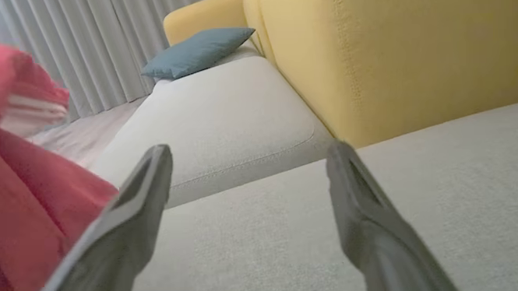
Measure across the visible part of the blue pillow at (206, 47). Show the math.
Actual size ≈ 49.5 cm
Endpoints: (153, 76), (244, 28)
Apparent size = √((244 - 153)² + (76 - 28)²) = 103 px
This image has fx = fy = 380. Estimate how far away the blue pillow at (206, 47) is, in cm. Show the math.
Depth = focal length × actual size / apparent size = 380 × 49.5 / 103 = 182.6 cm
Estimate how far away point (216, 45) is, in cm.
178.0
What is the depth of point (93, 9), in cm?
358.0
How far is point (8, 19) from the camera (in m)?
3.565
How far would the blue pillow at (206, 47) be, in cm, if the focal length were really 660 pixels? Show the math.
Depth = focal length × actual size / apparent size = 660 × 49.5 / 103 = 317.2 cm
